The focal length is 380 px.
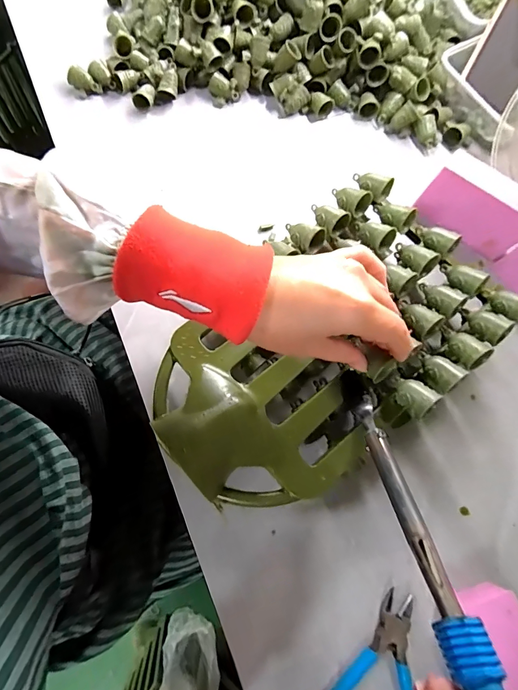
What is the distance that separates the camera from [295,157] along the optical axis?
1.719ft

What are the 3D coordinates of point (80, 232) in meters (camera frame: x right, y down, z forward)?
(-0.109, -0.068, 0.215)

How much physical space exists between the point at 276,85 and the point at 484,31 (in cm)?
27.5

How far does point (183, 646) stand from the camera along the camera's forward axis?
0.723 m

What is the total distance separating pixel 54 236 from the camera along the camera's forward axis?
214mm

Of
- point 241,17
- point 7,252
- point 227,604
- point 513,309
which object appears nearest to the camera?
point 7,252

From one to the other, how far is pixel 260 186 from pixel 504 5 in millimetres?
368

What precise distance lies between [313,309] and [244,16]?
1.429ft

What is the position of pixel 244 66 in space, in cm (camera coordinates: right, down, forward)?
(-2.2, -34.9, 46.7)

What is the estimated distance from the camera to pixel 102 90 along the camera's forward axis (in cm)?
46.3

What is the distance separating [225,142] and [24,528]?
49.1cm

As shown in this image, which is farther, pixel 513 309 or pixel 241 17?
pixel 241 17

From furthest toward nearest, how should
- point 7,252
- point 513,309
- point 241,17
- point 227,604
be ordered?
1. point 241,17
2. point 513,309
3. point 227,604
4. point 7,252

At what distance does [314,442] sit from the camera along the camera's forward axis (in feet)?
1.154

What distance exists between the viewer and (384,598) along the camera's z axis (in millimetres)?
345

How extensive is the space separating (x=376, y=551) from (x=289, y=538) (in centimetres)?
7.7

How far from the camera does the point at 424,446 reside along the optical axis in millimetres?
396

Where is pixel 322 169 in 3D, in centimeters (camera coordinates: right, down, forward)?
(8.0, -24.1, 53.0)

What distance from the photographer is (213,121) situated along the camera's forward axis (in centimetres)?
48.6

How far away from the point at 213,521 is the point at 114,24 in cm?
61.6

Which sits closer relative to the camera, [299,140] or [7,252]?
[7,252]

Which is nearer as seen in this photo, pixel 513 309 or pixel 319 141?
pixel 513 309

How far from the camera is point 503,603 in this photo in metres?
0.340
